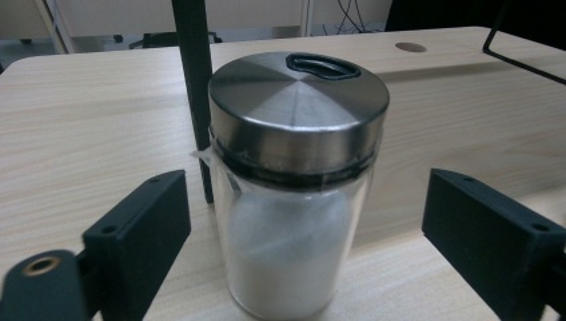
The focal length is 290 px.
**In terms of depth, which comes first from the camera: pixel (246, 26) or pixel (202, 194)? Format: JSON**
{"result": "pixel (202, 194)"}

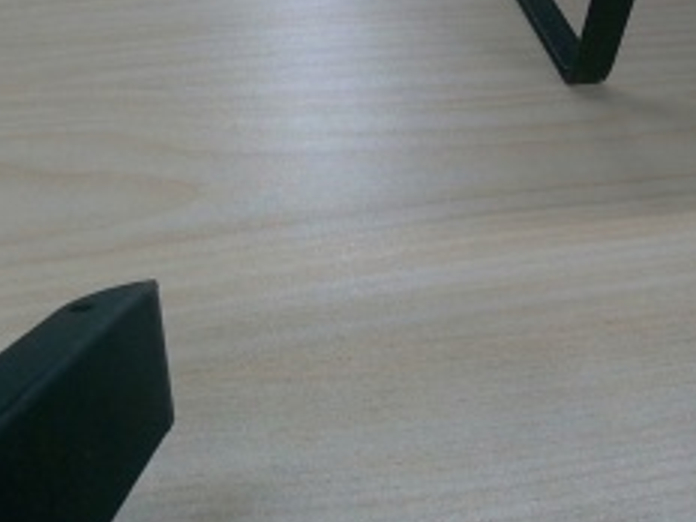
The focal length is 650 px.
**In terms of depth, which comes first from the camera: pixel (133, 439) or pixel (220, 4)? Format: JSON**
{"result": "pixel (133, 439)"}

